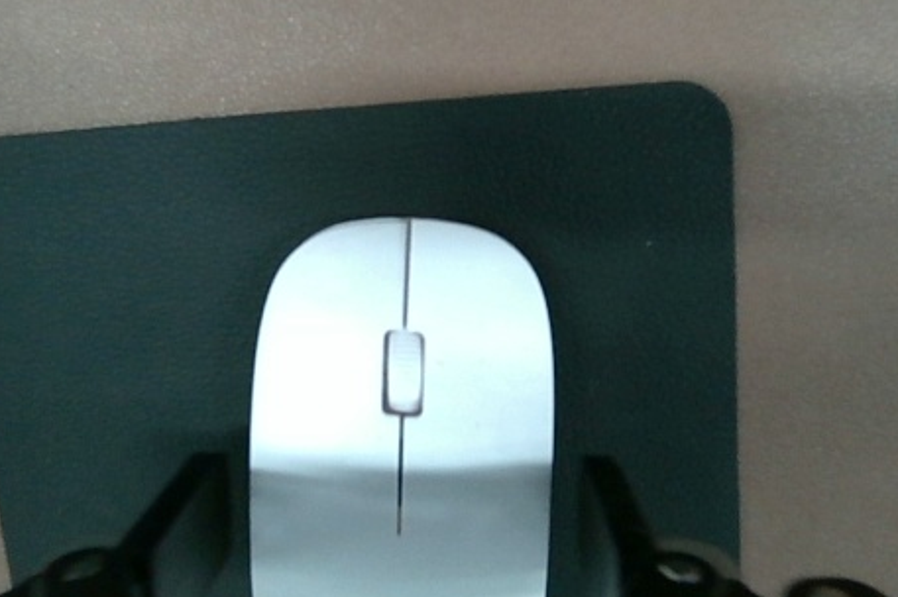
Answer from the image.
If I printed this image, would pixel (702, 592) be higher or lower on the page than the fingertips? lower
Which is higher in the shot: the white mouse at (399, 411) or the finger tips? the white mouse at (399, 411)
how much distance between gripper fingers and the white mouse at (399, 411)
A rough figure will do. 3cm
